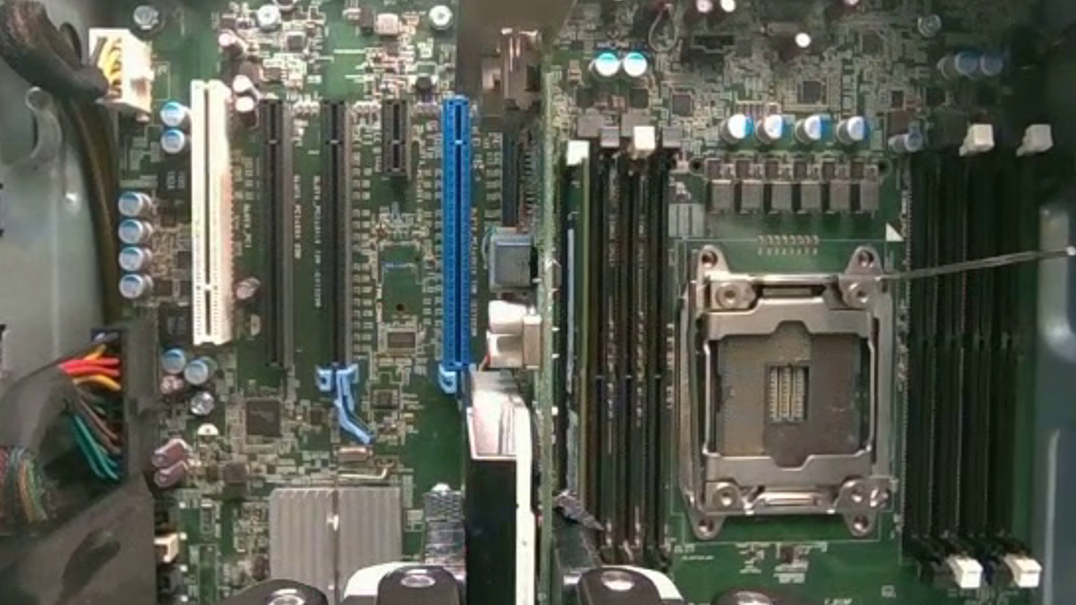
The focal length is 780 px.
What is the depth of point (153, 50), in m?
0.263
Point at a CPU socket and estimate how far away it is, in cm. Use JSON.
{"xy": [788, 366], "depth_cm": 27.1}
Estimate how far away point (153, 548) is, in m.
0.246
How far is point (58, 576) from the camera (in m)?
0.187
